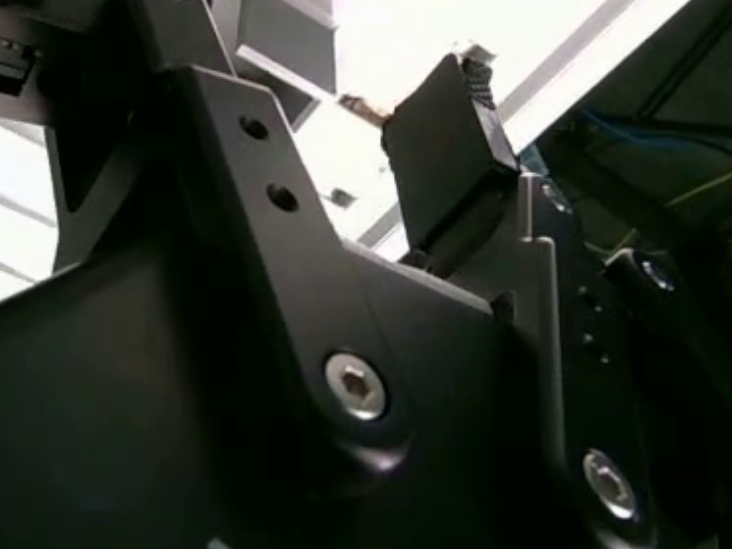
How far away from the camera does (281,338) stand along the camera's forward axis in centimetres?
7.0

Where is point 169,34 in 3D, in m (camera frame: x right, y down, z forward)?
(-0.026, -0.032, 0.100)

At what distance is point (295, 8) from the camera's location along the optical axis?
9.54 inches

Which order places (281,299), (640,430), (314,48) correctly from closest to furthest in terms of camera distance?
(281,299)
(640,430)
(314,48)

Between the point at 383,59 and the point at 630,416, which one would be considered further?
the point at 383,59

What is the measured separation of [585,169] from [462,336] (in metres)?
1.332

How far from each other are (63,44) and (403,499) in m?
0.075

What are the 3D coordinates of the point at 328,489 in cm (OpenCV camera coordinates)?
(-0.3, 1.8, 6.9)

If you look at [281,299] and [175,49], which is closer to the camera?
[281,299]

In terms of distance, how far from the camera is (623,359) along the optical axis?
0.103m

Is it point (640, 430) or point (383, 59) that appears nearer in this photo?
point (640, 430)

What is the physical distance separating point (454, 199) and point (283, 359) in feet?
0.249

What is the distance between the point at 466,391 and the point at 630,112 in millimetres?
1284

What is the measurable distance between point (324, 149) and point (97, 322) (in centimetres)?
23.5

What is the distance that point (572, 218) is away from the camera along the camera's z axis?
0.126 meters

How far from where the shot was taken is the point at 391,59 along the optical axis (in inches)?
10.68

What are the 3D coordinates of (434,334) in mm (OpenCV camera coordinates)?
(8, 7, 94)

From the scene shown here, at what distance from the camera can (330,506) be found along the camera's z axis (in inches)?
2.76

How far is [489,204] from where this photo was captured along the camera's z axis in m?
0.133

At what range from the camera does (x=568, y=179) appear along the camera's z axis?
1.375m

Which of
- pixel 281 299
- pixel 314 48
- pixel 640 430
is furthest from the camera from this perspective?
pixel 314 48

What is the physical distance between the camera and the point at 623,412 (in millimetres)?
94

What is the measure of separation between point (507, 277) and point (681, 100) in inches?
50.64
